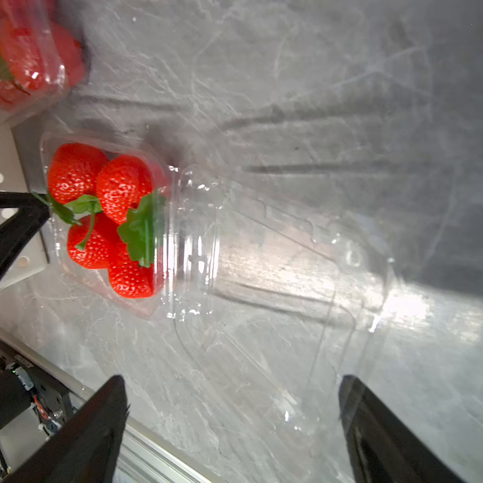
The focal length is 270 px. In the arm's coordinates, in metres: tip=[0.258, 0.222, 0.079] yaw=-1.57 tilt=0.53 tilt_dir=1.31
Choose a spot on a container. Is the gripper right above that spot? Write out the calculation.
Container: at (271, 294)
Where the gripper would land: (294, 297)
Offset right in the image ~ -0.013 m
Offset up in the image ~ -0.002 m
Image right, in the arm's axes = (cos(yaw), sin(yaw)) = (cos(-1.57), sin(-1.57)) = (0.001, -1.000)
Image up, in the arm's axes = (-sin(yaw), cos(yaw)) = (1.000, 0.001)
Move = offset right * image right + offset up * image up = -0.013 * (0.001, -1.000) + (-0.002) * (1.000, 0.001) = (-0.002, 0.013) m
Target = tip + move = (0.258, 0.222) + (-0.002, 0.013) = (0.256, 0.235) m
Distance to move = sqrt((-0.002)**2 + 0.013**2) = 0.013 m
Lined up (within 0.02 m)? 0.013 < 0.02, so yes
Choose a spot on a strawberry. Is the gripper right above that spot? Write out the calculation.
Strawberry: at (78, 162)
Where the gripper would land: (294, 297)
Offset right in the image ~ -0.130 m
Offset up in the image ~ 0.064 m
Image right, in the arm's axes = (cos(yaw), sin(yaw)) = (cos(-1.57), sin(-1.57)) = (0.001, -1.000)
Image up, in the arm's axes = (-sin(yaw), cos(yaw)) = (1.000, 0.001)
Move = offset right * image right + offset up * image up = -0.130 * (0.001, -1.000) + 0.064 * (1.000, 0.001) = (0.064, 0.130) m
Target = tip + move = (0.258, 0.222) + (0.064, 0.130) = (0.322, 0.352) m
Distance to move = sqrt(0.064**2 + 0.130**2) = 0.145 m
Lined up (within 0.02 m)? 0.145 >= 0.02, so no
